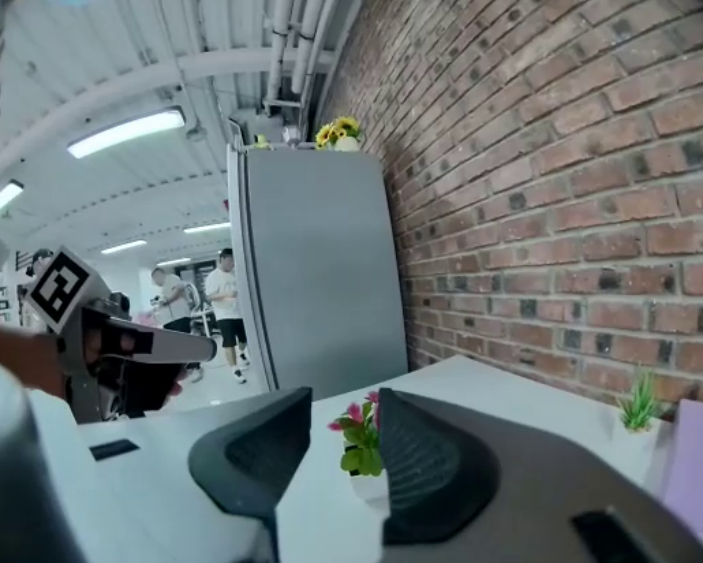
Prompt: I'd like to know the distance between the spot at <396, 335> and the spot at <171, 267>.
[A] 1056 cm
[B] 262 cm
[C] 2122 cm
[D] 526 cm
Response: [D] 526 cm

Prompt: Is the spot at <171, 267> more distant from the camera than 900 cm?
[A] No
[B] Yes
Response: [A] No

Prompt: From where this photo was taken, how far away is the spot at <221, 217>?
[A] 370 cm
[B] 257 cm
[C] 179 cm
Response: [A] 370 cm

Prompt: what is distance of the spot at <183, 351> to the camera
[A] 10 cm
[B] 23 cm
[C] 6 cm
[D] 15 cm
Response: [D] 15 cm

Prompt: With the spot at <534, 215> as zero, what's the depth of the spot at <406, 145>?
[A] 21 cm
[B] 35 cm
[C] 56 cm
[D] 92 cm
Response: [B] 35 cm

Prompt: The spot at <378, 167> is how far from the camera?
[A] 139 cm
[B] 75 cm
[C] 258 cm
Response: [B] 75 cm

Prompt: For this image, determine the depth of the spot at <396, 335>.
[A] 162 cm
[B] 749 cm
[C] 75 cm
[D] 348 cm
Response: [C] 75 cm

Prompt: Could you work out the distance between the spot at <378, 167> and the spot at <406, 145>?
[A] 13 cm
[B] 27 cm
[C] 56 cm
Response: [A] 13 cm

